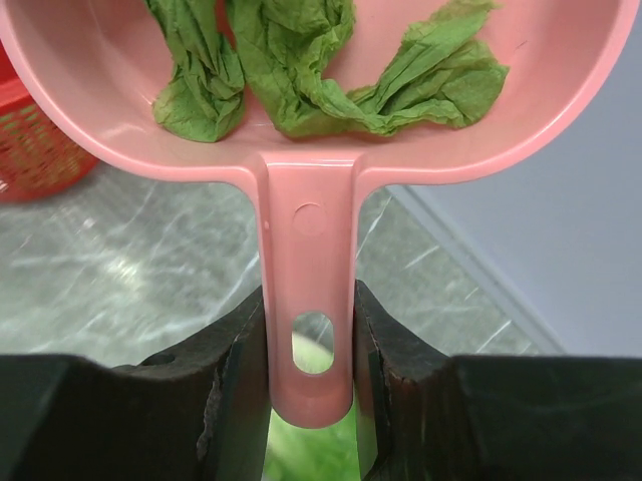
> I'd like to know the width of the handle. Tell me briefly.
The handle: about 1.0 inches.
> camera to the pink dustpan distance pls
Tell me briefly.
Looks like 4.3 inches.
